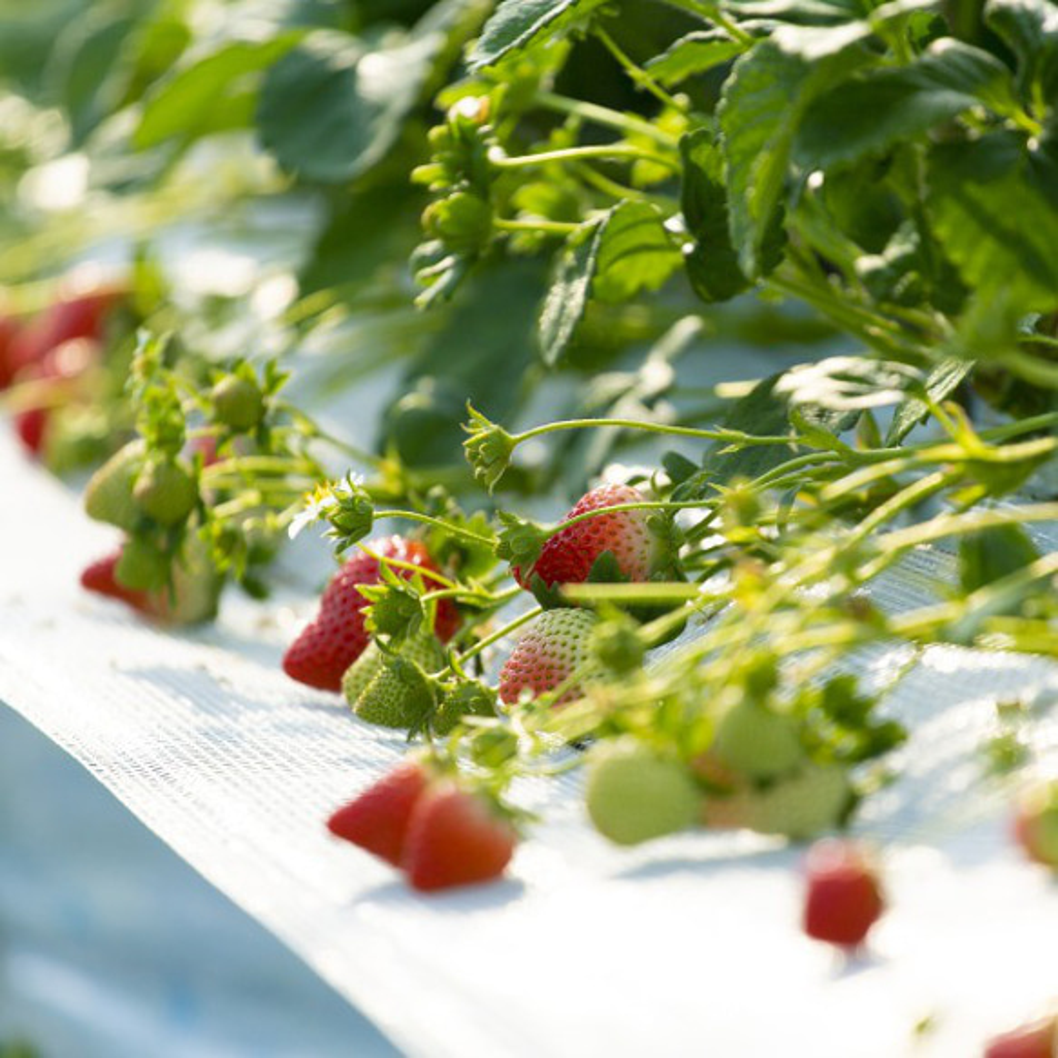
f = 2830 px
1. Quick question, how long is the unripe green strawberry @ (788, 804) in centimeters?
around 3 centimetres
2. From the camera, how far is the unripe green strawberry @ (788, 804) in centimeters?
57 centimetres.
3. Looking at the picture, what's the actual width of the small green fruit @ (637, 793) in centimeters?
2 centimetres wide.
